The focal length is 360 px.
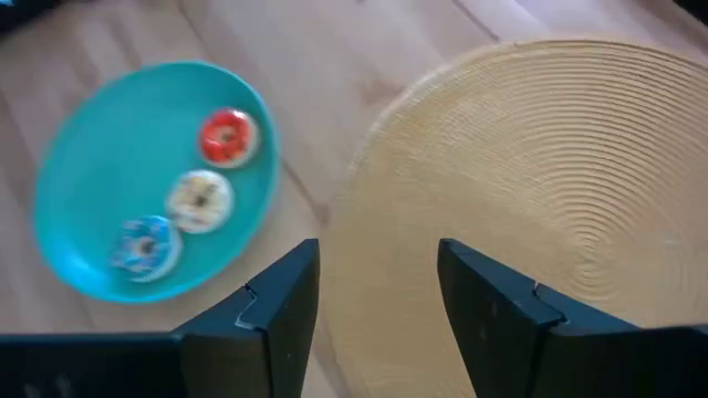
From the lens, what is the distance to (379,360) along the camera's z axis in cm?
23.8

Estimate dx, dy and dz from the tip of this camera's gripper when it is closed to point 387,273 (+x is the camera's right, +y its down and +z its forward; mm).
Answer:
(14, 34, 145)

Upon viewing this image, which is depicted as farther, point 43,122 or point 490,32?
point 43,122

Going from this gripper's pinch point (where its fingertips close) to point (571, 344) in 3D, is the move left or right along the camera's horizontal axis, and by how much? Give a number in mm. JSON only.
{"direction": "right", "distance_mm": 22}

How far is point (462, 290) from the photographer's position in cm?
8.8

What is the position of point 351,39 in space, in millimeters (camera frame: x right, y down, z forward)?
(-1, -142, 320)

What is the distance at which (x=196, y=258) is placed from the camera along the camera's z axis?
0.269 meters

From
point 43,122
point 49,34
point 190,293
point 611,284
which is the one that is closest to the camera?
point 611,284

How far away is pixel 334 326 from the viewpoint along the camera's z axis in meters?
0.247

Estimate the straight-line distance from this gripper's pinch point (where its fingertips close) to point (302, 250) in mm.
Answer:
27

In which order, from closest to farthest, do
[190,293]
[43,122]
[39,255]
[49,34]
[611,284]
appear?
[611,284], [190,293], [39,255], [43,122], [49,34]

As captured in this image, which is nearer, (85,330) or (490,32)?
(85,330)

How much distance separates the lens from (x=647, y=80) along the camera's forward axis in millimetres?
275

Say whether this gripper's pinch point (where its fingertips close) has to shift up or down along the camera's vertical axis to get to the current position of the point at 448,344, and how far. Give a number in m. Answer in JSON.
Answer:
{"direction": "down", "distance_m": 0.077}

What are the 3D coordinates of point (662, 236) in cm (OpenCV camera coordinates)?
(20.8, 2.5, 24.0)

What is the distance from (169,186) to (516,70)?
296 millimetres

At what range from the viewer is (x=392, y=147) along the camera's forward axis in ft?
0.926

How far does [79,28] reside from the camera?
1.191ft

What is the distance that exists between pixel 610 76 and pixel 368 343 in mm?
274

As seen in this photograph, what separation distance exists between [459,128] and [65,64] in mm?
378

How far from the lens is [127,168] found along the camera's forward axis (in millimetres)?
300

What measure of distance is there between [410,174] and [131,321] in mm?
235

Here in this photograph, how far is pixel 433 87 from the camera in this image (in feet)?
0.966

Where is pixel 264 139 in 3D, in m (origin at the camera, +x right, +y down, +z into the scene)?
(-0.068, -0.046, 0.280)

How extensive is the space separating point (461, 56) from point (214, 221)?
23.8 cm

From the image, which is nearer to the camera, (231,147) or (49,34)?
(231,147)

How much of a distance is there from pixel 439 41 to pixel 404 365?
25.8cm
